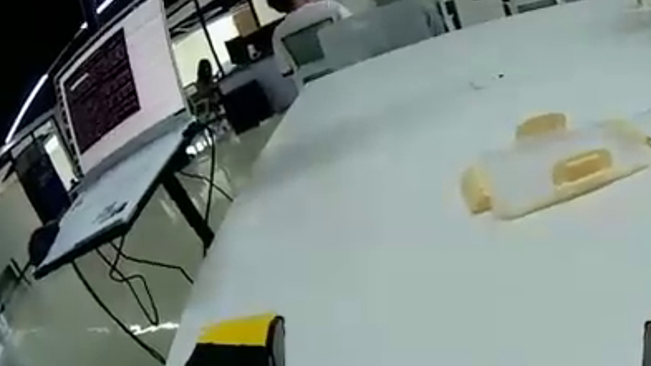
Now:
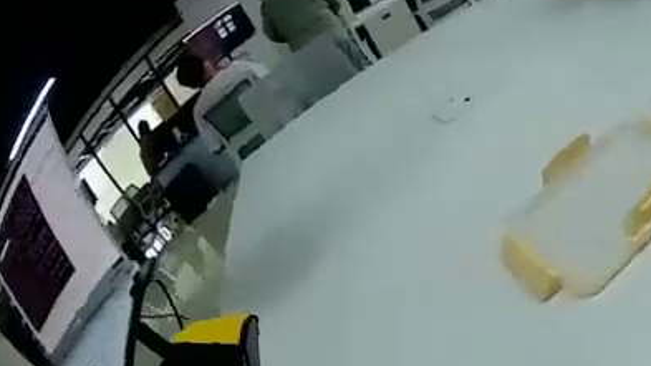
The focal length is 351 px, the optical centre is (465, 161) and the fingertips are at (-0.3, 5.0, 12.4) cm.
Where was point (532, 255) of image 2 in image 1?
[479, 180]
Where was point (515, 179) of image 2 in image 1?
[501, 135]
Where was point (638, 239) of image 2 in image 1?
[561, 189]
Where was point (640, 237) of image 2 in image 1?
[563, 188]
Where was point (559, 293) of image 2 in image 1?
[487, 212]
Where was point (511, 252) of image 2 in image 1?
[467, 177]
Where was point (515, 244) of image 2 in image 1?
[473, 172]
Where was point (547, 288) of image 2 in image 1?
[477, 204]
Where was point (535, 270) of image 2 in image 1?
[476, 190]
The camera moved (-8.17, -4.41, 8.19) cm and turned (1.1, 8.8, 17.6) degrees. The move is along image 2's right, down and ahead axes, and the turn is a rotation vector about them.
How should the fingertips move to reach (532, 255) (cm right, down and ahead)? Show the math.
Match in image 1: (479, 180)
Lens distortion: small
With the camera's turn undone = (479, 180) rotated by (-1.1, -8.8, -17.6) degrees = (432, 190)
Disparity in x = 432 - 532 = -100 px
Pixels from centre = 432 - 465 = -33 px
Depth = (focal length * move right - pixels from centre * move ahead) / disparity = (351 * (-8.17) - (-33) * 8.19) / (-100) = (-2867.67 - (-270.27)) / (-100) = -2597.4 / (-100) = 26.0 cm
Right of the camera ≈ 5.2 cm
Down from the camera ≈ 7.3 cm
Offset = (right, down, depth) - fingertips = (5.2, 7.3, 26.0) - (-0.3, 5.0, 12.4) = (5.5, 2.3, 13.6) cm
Is that point where the fingertips would close? no
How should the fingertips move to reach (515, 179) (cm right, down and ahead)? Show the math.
Match in image 1: (501, 135)
Lens distortion: small
With the camera's turn undone = (501, 135) rotated by (-1.1, -8.8, -17.6) degrees = (439, 140)
Disparity in x = 439 - 515 = -76 px
Pixels from centre = 439 - 465 = -26 px
Depth = (focal length * move right - pixels from centre * move ahead) / disparity = (351 * (-8.17) - (-26) * 8.19) / (-76) = (-2867.67 - (-212.94)) / (-76) = -2654.73 / (-76) = 34.9 cm
Right of the camera ≈ 5.1 cm
Down from the camera ≈ 1.9 cm
Offset = (right, down, depth) - fingertips = (5.1, 1.9, 34.9) - (-0.3, 5.0, 12.4) = (5.4, -3.1, 22.5) cm
Is that point where the fingertips would close? no
